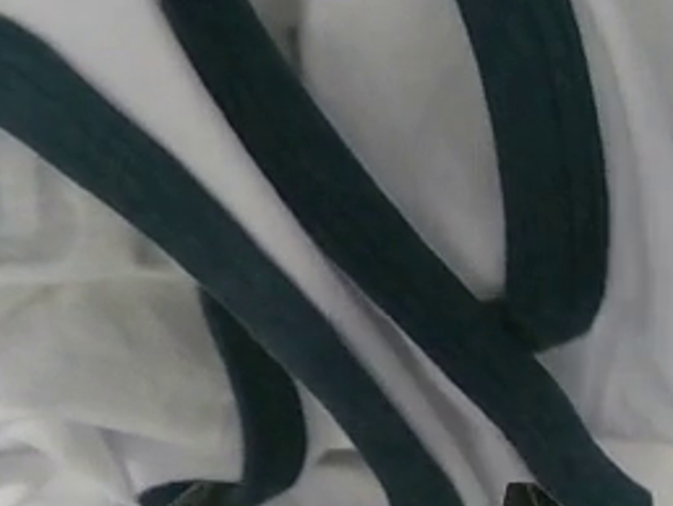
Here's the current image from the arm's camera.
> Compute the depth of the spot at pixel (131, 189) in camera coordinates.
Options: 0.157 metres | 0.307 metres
0.157 metres
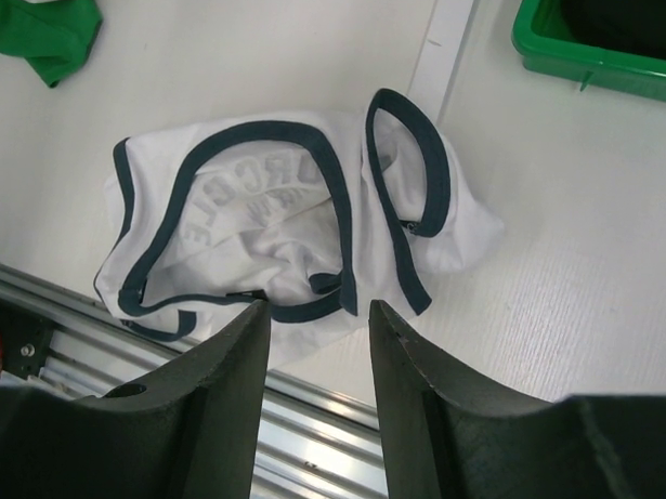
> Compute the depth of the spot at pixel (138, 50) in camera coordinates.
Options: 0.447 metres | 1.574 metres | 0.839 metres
0.447 metres
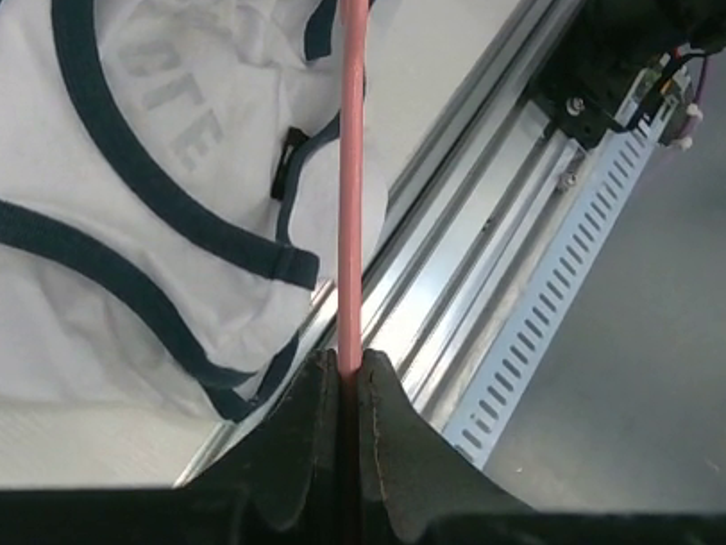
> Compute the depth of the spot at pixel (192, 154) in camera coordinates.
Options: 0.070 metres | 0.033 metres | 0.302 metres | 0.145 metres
0.302 metres
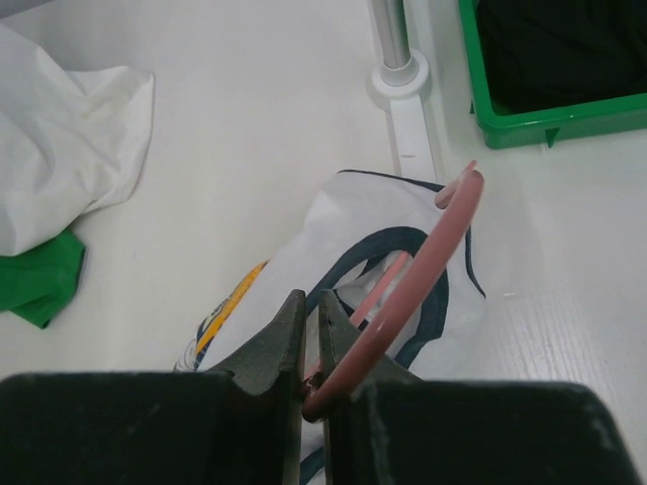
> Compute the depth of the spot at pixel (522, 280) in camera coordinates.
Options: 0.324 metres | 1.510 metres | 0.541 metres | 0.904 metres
0.324 metres
